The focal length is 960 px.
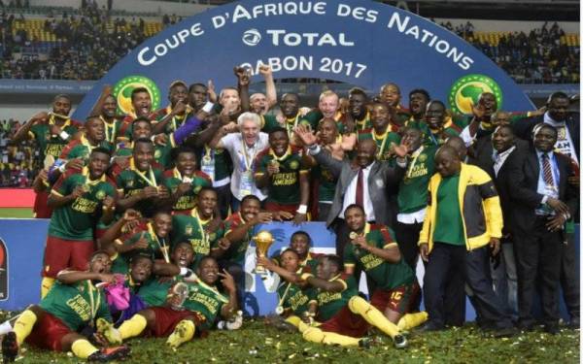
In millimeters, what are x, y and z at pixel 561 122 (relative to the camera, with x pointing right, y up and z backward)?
(2653, 583, -9438)

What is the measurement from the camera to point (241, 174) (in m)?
9.99

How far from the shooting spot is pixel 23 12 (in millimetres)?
35219

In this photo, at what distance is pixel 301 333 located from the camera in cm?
851

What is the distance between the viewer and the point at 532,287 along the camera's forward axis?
8672 mm

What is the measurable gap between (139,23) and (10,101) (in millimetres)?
5489

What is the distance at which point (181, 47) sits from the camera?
1255 cm

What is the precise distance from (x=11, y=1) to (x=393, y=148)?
3023 centimetres

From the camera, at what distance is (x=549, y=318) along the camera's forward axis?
8586mm

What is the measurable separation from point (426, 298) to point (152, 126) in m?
3.61

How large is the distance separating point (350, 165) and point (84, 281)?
2800 mm

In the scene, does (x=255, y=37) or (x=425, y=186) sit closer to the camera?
(x=425, y=186)

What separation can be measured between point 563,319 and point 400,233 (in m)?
1.76

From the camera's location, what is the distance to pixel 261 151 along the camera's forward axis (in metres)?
9.83

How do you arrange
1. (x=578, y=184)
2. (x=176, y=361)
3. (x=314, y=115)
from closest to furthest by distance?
(x=176, y=361) → (x=578, y=184) → (x=314, y=115)

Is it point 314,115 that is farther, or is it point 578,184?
point 314,115

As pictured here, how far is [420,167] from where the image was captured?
9031 millimetres

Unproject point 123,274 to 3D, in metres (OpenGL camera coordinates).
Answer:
(-1.55, -0.85, -8.84)

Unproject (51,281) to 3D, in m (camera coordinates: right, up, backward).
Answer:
(-2.31, -0.97, -9.26)

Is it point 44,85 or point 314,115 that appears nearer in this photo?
point 314,115

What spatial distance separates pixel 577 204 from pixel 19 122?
27144 mm

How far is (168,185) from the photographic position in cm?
926

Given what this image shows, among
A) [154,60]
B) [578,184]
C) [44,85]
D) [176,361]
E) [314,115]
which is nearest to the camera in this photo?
[176,361]
